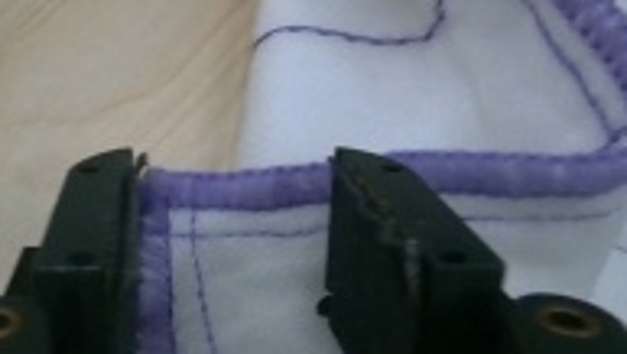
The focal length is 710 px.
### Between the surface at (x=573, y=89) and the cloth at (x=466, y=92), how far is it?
1.8 cm

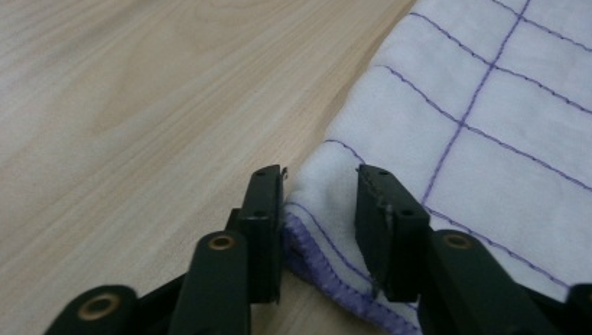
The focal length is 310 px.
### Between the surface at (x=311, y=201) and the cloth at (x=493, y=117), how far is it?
10.4 cm

